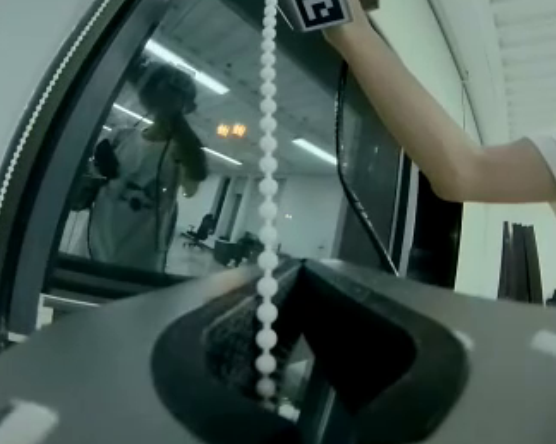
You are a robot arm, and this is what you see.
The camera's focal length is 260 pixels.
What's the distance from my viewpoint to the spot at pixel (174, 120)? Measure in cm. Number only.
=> 25.3
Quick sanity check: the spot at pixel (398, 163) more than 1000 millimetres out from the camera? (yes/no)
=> no
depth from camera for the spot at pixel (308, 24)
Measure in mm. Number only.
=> 201
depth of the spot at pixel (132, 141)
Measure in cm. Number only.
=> 23.1
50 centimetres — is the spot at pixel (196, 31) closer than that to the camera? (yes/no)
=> yes
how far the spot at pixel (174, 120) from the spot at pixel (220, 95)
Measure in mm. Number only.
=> 66
